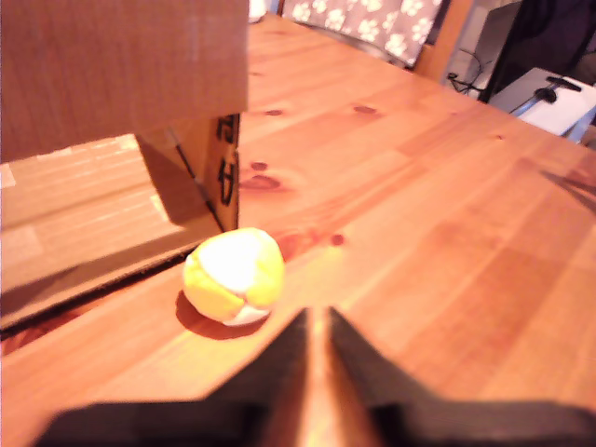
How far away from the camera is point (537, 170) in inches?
16.76

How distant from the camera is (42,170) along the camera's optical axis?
28.2 centimetres

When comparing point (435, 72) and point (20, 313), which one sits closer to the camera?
point (20, 313)

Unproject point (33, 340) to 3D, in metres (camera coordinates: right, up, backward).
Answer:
(-0.142, -0.060, -0.224)

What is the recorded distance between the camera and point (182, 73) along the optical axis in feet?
0.65

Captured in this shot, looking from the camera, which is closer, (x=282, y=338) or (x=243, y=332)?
(x=282, y=338)

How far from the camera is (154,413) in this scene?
5.5cm

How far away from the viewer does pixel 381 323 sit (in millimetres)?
259

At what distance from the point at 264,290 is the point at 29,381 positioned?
4.86 inches

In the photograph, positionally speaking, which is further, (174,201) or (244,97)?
(174,201)

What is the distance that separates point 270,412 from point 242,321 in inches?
6.48

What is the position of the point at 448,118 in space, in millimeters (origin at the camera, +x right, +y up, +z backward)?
(173, 127, -495)

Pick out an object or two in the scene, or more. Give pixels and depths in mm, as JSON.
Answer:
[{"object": "tower", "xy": [122, 65], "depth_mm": 180}, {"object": "footbag", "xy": [234, 276], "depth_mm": 220}]

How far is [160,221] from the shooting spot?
0.28 metres

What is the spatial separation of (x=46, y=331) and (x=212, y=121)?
0.15 metres

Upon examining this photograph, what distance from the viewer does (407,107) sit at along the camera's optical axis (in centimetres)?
50.5

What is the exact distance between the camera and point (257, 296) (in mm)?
223

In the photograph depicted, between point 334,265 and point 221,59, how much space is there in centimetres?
15.2
